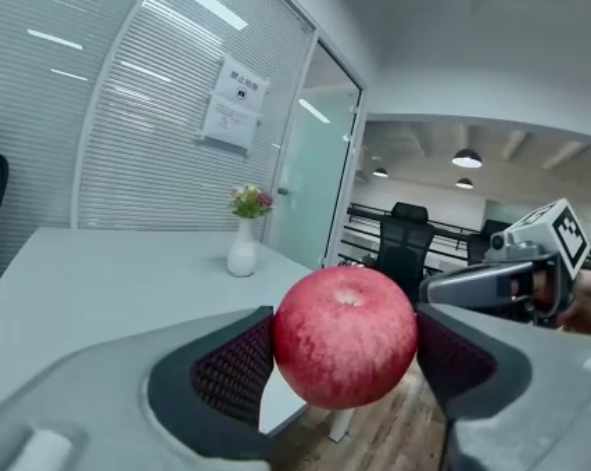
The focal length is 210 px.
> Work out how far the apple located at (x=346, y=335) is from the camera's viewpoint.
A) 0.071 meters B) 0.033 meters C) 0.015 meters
A) 0.071 meters
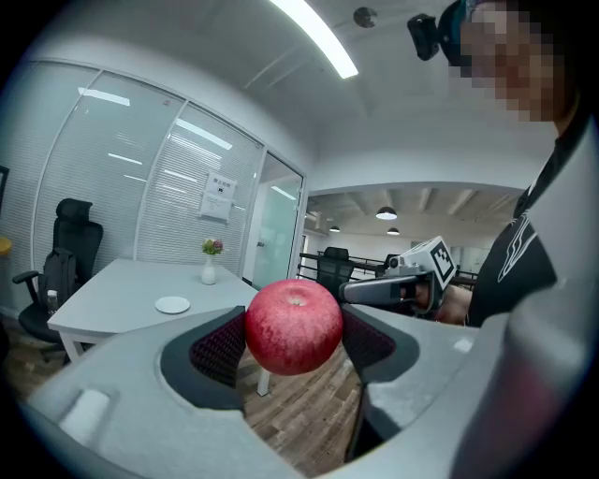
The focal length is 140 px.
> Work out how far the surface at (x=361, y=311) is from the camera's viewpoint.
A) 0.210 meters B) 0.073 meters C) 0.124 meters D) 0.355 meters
B) 0.073 meters
